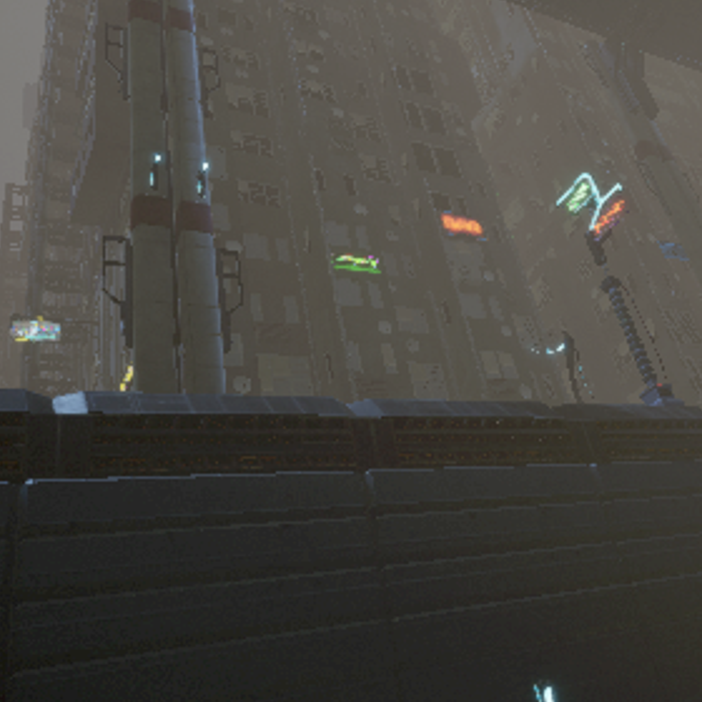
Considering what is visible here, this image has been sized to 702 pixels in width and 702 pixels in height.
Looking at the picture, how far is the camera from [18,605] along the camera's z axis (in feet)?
43.3

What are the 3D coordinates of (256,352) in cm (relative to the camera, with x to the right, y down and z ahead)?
(-328, -17, 3108)

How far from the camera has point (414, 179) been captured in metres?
38.2

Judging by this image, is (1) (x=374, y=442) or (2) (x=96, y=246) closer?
(1) (x=374, y=442)

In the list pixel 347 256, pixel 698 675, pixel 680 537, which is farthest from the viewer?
pixel 347 256

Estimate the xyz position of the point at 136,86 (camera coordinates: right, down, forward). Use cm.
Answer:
(-658, -846, 2577)

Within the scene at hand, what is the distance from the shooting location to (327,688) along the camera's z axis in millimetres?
14342

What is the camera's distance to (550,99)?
48.7 meters

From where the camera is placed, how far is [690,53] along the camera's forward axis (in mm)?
42638

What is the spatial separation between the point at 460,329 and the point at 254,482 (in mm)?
19718

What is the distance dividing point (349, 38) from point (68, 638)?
3853cm

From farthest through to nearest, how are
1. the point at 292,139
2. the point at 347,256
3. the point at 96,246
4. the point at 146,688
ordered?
1. the point at 96,246
2. the point at 292,139
3. the point at 347,256
4. the point at 146,688

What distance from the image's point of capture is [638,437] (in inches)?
830

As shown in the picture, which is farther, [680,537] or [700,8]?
[700,8]

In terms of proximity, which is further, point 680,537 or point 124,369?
point 124,369

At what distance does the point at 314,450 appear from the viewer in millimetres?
16840

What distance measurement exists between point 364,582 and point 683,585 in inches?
313

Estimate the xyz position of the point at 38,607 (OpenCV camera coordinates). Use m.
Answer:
(-4.39, 3.61, 13.19)

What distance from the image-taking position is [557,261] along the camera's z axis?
46.3 metres

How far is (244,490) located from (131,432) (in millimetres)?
2293

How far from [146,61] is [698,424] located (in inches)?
813

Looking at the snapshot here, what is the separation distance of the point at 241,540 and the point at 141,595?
1807mm

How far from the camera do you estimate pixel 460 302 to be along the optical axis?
34.1 meters
